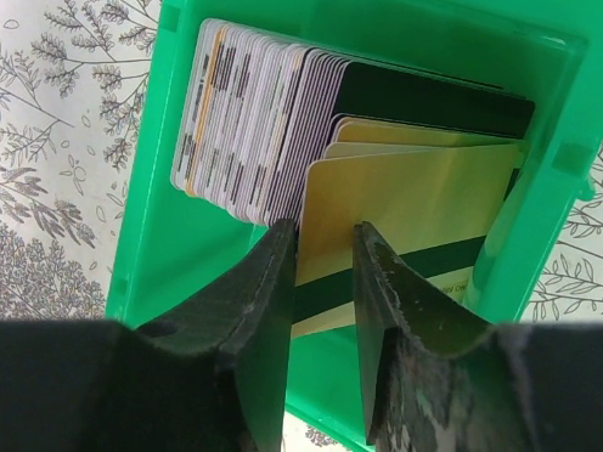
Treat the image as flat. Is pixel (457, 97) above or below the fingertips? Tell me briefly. Pixel (457, 97) appears above the fingertips in the image.
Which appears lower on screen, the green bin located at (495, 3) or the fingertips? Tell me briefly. In the photo, the fingertips appear lower than the green bin located at (495, 3).
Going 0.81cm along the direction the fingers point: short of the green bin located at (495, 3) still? Yes.
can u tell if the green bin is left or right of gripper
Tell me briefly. Going by the photo, right.
